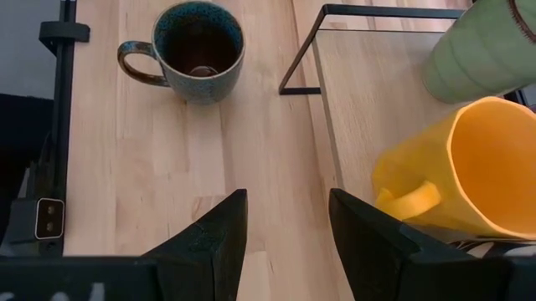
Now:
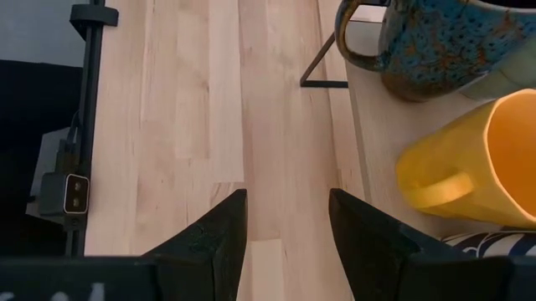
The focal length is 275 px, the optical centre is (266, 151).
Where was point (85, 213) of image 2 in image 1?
[60, 237]
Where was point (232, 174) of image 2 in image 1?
[213, 187]
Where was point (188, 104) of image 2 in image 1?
[165, 119]
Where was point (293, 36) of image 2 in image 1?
[270, 44]
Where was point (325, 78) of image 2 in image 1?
[303, 84]
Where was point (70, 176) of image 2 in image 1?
[42, 200]
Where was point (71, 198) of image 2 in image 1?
[44, 223]
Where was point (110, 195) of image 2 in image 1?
[87, 216]
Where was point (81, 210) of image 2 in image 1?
[56, 234]
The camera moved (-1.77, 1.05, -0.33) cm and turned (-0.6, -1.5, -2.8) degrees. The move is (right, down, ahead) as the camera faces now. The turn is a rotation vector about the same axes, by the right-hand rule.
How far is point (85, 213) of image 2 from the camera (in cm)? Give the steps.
In image 1: (60, 237)
Lens distortion: small
Corrected for the turn = (60, 237) rotated by (0.6, 1.5, 2.8) degrees = (68, 222)
Shift in x = 68 - 85 = -17 px
Pixels from centre = 68 - 266 = -198 px
Depth = (focal length × move right - pixels from centre × move ahead) / shift = (275 × (-1.77) - (-198) × (-0.33)) / (-17) = (-486.75 - 65.34) / (-17) = -552.09 / (-17) = 32.5 cm
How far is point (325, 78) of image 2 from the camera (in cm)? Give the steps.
In image 1: (303, 84)
Lens distortion: small
Corrected for the turn = (303, 84) rotated by (0.6, 1.5, 2.8) degrees = (314, 83)
Shift in x = 314 - 325 = -11 px
Pixels from centre = 314 - 266 = 48 px
Depth = (focal length × move right - pixels from centre × move ahead) / shift = (275 × (-1.77) - 48 × (-0.33)) / (-11) = (-486.75 - (-15.84)) / (-11) = -470.91 / (-11) = 42.8 cm
